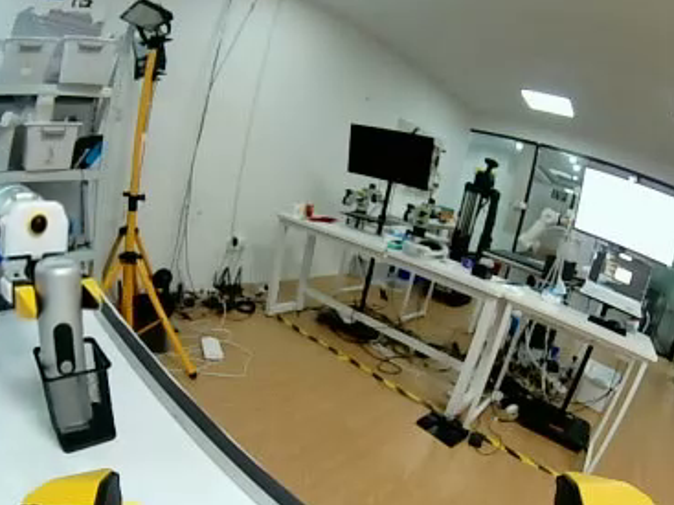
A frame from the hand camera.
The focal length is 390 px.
**closer to camera: the surface at (340,56) or the surface at (566,346)?
(A) the surface at (340,56)
(B) the surface at (566,346)**
B

**closer to camera: the surface at (370,83) or the surface at (28,179)?
(A) the surface at (28,179)
(B) the surface at (370,83)**
A

**closer to camera: the surface at (515,230) or the surface at (379,267)?
(A) the surface at (515,230)
(B) the surface at (379,267)**
B

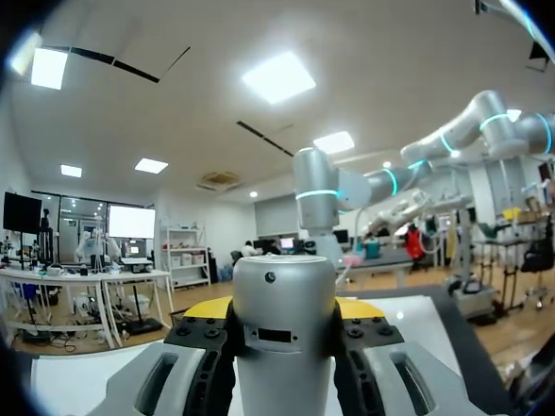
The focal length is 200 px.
**closer to camera: the surface at (276,151) or the surface at (370,63)?
(A) the surface at (370,63)
(B) the surface at (276,151)**
A

**closer to camera: the surface at (437,114) or the surface at (431,260)?
(A) the surface at (431,260)
(B) the surface at (437,114)**
B

**closer to camera: the surface at (419,128) or the surface at (211,292)?
(A) the surface at (211,292)
(B) the surface at (419,128)**
B

